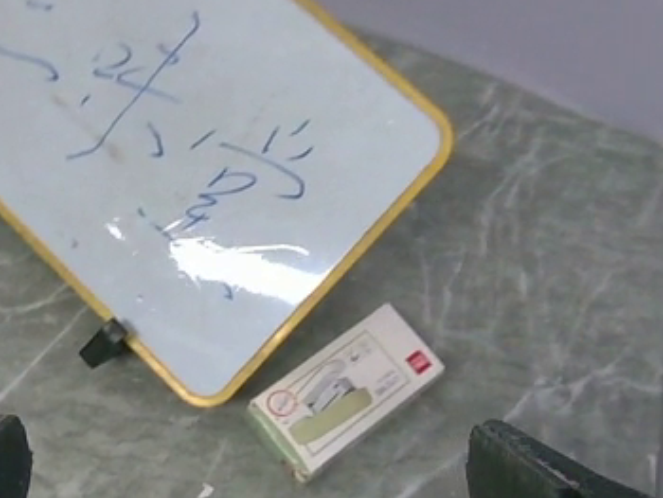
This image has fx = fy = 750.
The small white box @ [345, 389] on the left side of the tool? no
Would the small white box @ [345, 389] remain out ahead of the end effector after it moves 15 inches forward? no
